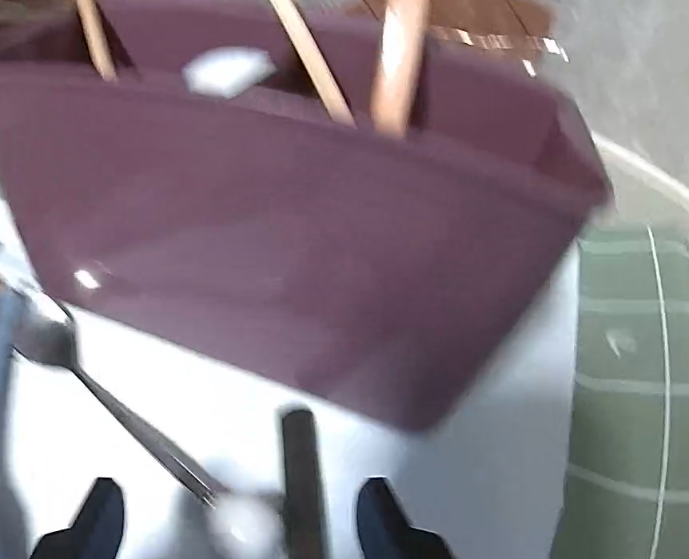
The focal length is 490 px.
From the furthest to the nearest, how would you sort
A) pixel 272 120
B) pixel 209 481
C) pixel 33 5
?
pixel 33 5 > pixel 209 481 > pixel 272 120

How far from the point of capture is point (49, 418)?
0.475 ft

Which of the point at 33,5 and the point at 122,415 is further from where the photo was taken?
the point at 33,5

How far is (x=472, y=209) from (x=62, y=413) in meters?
0.147

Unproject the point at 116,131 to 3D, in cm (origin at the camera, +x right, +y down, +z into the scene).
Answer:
(-5.5, -4.0, 11.2)

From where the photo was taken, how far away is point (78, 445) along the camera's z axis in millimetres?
141

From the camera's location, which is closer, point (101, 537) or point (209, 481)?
point (101, 537)

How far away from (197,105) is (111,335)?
10.9 centimetres

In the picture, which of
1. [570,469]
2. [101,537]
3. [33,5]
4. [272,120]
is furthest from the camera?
[33,5]

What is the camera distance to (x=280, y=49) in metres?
0.161

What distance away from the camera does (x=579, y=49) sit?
228mm

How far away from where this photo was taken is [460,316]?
12.5 cm

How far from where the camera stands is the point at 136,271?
14.9 cm

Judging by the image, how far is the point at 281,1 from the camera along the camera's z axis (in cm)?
14.7

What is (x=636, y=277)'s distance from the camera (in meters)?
0.236

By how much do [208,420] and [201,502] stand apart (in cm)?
3.0

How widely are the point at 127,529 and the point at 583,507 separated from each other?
16.3 centimetres

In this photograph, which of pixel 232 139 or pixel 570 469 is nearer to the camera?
pixel 232 139

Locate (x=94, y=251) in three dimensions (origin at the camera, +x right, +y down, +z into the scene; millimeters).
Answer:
(-82, -11, 148)

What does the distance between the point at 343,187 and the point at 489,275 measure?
40mm

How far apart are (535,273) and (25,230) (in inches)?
6.50

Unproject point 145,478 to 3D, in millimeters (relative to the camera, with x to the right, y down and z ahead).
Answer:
(-62, 63, 139)

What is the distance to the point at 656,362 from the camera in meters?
0.195
